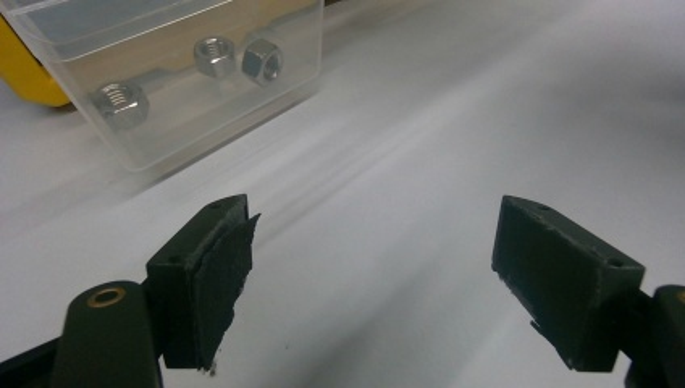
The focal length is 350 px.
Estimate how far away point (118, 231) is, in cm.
17.2
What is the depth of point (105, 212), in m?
0.178
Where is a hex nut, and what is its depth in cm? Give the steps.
Pixel: (121, 104)
Edges: (96, 105), (147, 105)
Size in the image = 147 - 96 = 51 px
True size ≈ 2.0 cm
Depth = focal length × true size / size in the image = 350 × 2.0 / 51 = 13.7 cm
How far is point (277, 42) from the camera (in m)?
0.182
